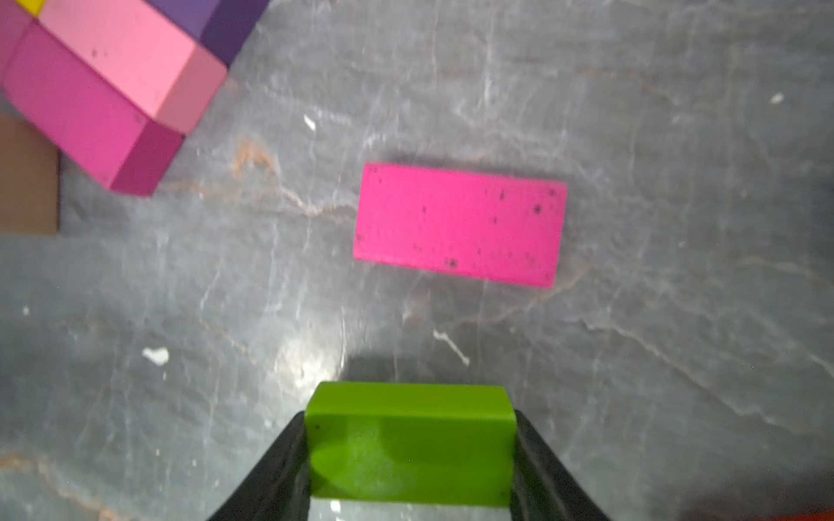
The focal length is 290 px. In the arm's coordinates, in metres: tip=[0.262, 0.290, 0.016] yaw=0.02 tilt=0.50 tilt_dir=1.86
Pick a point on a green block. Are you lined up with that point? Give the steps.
Green block: at (411, 442)
Where the gripper would land: (410, 425)
Gap right in the image ≈ 0.001 m
Gap up in the image ≈ 0.001 m
Image right, in the arm's axes = (cos(yaw), sin(yaw)) = (cos(0.02), sin(0.02)) = (1.000, 0.020)
Image up, in the arm's axes = (-sin(yaw), cos(yaw)) = (-0.020, 1.000)
Move = gap right × image right + gap up × image up = 0.001 × (1.000, 0.020) + 0.001 × (-0.020, 1.000) = (0.001, 0.001) m
Goal = tip + move = (0.262, 0.290) + (0.001, 0.001) = (0.263, 0.291) m
Length of the move = √(0.001² + 0.001²) = 0.001 m
Lined up (within 0.02 m)? 0.001 < 0.02, so yes
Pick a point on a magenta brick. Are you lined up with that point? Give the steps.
Magenta brick: at (461, 225)
Where the gripper would land: (410, 425)
Gap right in the image ≈ 0.015 m
Gap up in the image ≈ 0.060 m
Image right, in the arm's axes = (cos(yaw), sin(yaw)) = (cos(0.02), sin(0.02)) = (1.000, 0.020)
Image up, in the arm's axes = (-sin(yaw), cos(yaw)) = (-0.020, 1.000)
Move = gap right × image right + gap up × image up = 0.015 × (1.000, 0.020) + 0.060 × (-0.020, 1.000) = (0.014, 0.060) m
Goal = tip + move = (0.262, 0.290) + (0.014, 0.060) = (0.276, 0.350) m
Length of the move = √(0.014² + 0.060²) = 0.062 m
Lined up (within 0.02 m)? 0.062 ≥ 0.02, so no
